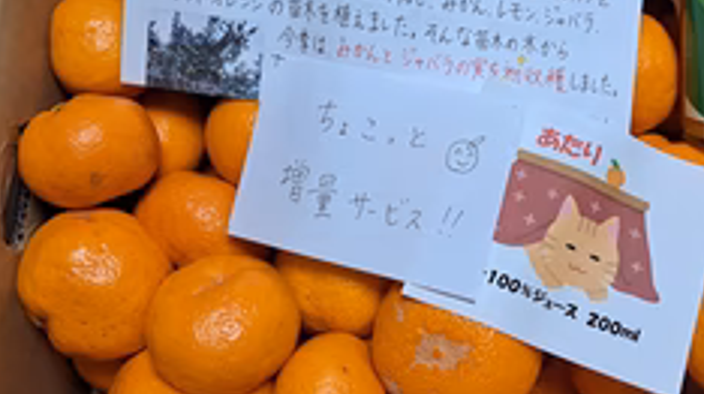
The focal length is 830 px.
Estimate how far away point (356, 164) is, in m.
0.334
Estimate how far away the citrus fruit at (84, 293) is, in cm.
36.2
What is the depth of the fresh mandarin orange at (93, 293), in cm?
36.2
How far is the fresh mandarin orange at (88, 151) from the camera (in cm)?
35.8
